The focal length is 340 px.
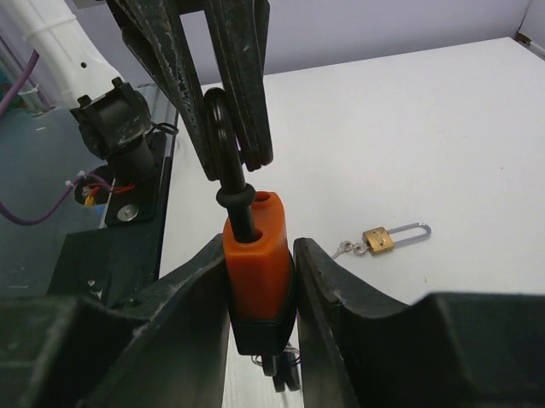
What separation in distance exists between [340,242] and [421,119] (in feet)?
0.923

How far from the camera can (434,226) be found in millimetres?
409

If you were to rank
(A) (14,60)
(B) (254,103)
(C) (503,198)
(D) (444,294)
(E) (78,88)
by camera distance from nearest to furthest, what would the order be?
(D) (444,294)
(B) (254,103)
(E) (78,88)
(C) (503,198)
(A) (14,60)

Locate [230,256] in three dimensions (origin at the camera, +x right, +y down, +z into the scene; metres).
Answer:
(-0.013, 0.016, 0.099)

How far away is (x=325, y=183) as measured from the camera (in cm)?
47.6

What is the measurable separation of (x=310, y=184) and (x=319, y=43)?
38.6 cm

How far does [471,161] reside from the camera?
47.3 cm

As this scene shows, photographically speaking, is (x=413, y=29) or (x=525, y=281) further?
(x=413, y=29)

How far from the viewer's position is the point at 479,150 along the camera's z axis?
485 mm

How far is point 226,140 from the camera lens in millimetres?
93

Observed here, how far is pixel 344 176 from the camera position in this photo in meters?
0.482

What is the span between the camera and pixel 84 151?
59.1 centimetres

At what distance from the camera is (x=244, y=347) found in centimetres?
11.6

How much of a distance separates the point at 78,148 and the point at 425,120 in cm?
60.4

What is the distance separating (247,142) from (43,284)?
0.443 metres

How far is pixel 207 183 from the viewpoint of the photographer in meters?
0.504

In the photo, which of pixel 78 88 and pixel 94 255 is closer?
pixel 78 88

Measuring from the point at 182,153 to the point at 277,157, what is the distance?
0.534 feet

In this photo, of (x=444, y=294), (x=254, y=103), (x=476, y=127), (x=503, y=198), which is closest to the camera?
(x=444, y=294)

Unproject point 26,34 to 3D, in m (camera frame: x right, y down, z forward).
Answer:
(-0.270, -0.186, 0.360)

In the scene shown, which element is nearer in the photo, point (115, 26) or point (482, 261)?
point (482, 261)

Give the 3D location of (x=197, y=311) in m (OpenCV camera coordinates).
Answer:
(-0.015, 0.021, 0.066)

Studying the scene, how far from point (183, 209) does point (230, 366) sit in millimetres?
407
